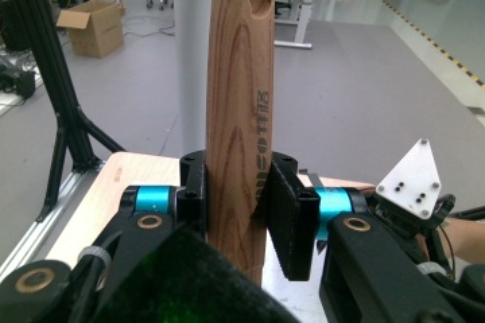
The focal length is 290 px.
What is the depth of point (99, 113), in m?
1.84
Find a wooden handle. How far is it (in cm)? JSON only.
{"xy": [241, 30], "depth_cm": 8.7}
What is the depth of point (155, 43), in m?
2.75
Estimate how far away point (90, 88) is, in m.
2.08
